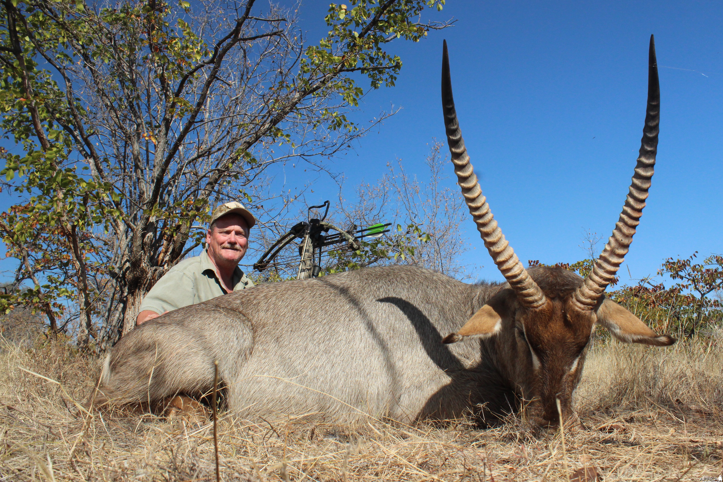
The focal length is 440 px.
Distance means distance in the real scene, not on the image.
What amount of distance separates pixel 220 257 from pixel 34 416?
296 centimetres

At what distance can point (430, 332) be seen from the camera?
4012mm

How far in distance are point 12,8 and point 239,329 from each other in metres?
4.97

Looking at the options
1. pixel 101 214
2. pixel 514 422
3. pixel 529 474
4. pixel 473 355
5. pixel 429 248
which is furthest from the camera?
pixel 429 248

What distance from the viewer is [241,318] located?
12.9ft

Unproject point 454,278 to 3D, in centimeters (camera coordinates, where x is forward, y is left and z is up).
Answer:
(489, -103, -42)

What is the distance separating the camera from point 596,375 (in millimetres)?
5202

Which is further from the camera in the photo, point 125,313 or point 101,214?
point 125,313

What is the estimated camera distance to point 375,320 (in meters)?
4.03

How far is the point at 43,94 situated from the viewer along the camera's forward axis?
626 centimetres

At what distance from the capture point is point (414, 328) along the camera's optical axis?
4.01 meters

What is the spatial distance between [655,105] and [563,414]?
2226 millimetres

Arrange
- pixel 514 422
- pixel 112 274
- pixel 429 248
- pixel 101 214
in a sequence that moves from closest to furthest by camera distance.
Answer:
pixel 514 422
pixel 101 214
pixel 112 274
pixel 429 248

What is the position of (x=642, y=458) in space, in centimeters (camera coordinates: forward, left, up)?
(253, -162, -125)

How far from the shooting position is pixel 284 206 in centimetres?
851

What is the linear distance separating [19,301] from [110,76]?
3.87 m

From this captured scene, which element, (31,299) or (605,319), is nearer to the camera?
(605,319)

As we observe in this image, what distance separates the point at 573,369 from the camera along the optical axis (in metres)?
3.04

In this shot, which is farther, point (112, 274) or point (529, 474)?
point (112, 274)

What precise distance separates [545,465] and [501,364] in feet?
4.42

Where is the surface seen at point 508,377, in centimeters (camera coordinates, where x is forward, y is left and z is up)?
(364, -121, -112)

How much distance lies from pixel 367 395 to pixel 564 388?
5.09ft

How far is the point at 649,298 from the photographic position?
349 inches
